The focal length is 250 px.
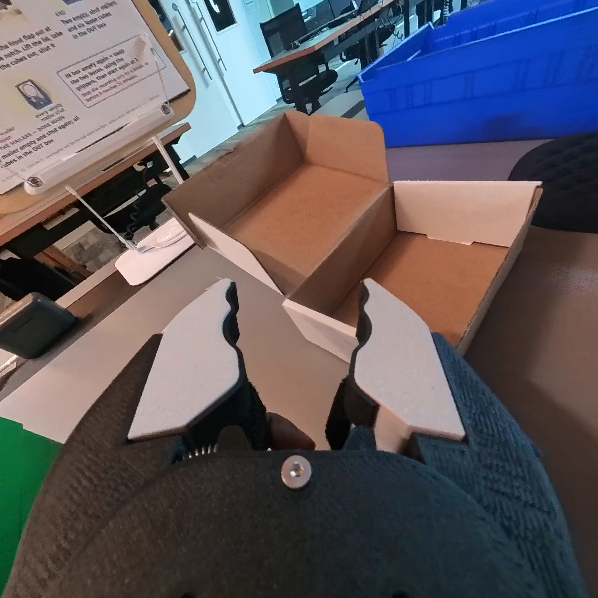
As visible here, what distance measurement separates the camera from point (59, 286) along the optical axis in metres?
1.550

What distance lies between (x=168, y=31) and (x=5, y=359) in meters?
5.003

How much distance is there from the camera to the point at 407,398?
67 millimetres

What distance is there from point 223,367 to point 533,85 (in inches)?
15.24

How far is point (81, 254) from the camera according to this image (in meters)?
3.050

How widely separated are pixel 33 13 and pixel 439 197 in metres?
0.488

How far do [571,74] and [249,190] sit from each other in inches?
12.37

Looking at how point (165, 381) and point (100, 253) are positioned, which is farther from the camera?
point (100, 253)

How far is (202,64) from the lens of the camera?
3795mm

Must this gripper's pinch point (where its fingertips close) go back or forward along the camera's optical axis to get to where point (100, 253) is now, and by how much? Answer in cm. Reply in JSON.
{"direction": "forward", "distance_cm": 267.5}

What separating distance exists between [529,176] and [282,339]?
26.5 cm

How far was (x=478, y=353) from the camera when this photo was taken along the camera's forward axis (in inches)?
6.38

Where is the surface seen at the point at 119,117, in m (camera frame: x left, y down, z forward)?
(0.245, -0.247, 0.341)

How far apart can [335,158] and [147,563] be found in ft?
0.919

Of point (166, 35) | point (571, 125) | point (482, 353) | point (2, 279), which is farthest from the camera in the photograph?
point (2, 279)

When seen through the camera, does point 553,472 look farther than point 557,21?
No

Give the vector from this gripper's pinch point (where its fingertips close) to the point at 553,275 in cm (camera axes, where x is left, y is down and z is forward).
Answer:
(-18.2, -0.7, 3.5)

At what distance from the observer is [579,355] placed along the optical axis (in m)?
0.143

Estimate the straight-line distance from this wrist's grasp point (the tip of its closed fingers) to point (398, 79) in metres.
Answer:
0.342

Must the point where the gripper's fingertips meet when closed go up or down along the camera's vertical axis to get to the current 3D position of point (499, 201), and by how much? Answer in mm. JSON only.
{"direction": "up", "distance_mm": 60}

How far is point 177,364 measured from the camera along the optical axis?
3.05 inches

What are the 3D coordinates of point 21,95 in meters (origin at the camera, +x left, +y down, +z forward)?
(0.323, -0.236, 0.291)

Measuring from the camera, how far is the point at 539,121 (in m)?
0.268

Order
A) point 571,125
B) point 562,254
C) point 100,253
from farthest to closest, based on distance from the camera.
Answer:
point 100,253 → point 571,125 → point 562,254

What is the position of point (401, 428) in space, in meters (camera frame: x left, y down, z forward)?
(-0.025, 0.032, 0.062)

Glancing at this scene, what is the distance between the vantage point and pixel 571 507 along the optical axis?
109mm

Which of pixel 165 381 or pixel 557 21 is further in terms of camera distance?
pixel 557 21
